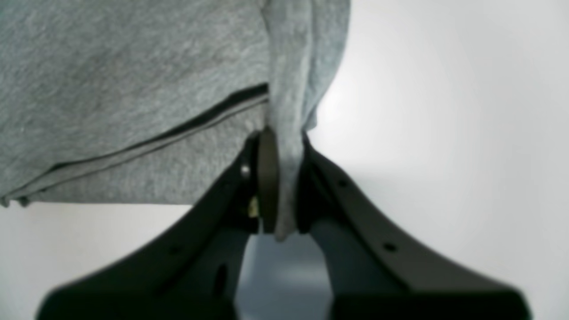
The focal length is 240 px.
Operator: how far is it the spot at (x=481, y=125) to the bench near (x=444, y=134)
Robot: 0.017 m
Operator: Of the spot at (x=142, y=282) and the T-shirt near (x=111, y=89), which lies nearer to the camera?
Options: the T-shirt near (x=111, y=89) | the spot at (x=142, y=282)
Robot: the spot at (x=142, y=282)
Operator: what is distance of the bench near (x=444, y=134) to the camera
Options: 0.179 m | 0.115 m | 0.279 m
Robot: 0.115 m
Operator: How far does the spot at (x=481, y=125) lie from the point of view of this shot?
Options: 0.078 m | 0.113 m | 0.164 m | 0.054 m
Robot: 0.113 m
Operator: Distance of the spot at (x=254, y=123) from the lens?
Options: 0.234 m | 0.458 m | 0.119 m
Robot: 0.119 m
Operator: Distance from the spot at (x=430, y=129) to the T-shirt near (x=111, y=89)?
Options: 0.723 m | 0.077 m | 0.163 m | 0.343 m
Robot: 0.163 m
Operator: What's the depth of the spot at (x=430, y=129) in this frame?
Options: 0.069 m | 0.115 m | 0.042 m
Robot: 0.115 m
